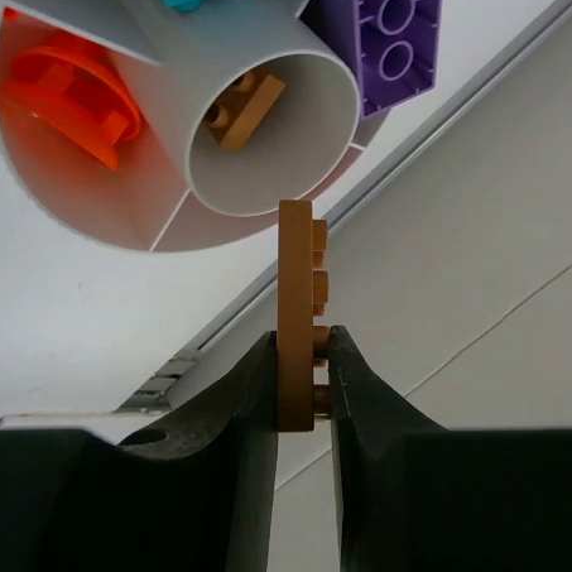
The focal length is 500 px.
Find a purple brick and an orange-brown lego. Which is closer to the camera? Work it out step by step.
Purple brick: pixel (380, 10), depth ≈ 14.7 cm
Orange-brown lego: pixel (238, 111), depth ≈ 17.8 cm
Compare the depths: 14.7 < 17.8
Closer to the camera: purple brick
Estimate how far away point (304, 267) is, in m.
0.136
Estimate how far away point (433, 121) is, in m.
0.437
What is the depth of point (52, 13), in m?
0.119
